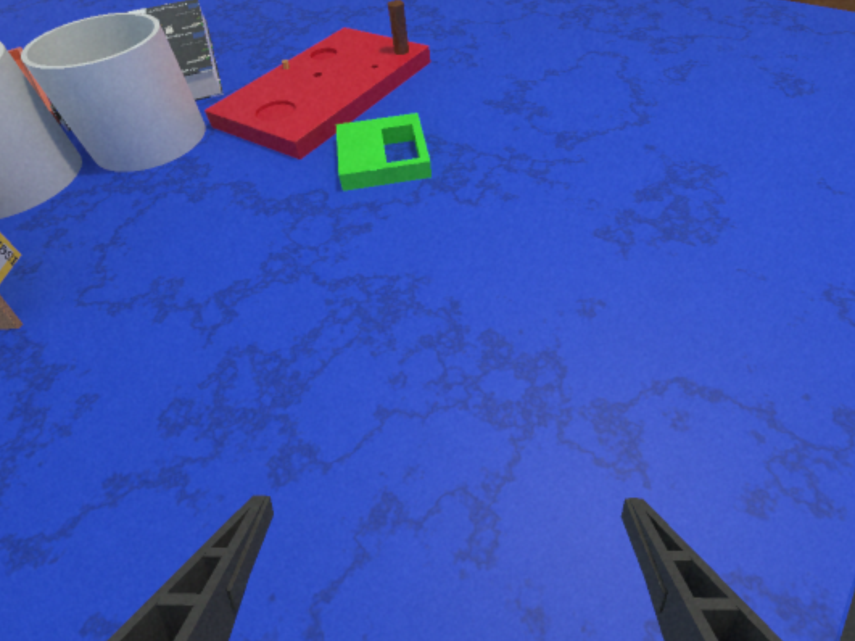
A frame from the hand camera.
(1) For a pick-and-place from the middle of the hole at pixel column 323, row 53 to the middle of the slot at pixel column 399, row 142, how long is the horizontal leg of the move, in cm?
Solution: 17.6
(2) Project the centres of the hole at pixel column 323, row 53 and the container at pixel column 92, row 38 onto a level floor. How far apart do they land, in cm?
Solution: 17.2
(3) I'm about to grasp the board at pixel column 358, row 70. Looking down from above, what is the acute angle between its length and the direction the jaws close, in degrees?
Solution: 58
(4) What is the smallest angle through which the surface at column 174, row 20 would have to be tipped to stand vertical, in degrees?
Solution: 90
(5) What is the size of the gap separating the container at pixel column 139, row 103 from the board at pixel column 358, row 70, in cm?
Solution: 0.5
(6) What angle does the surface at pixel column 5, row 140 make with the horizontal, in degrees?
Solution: 89
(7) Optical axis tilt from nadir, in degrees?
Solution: 39
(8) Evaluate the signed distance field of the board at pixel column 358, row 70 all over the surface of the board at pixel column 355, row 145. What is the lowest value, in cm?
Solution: 1.0
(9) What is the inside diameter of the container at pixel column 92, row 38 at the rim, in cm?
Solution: 8.6
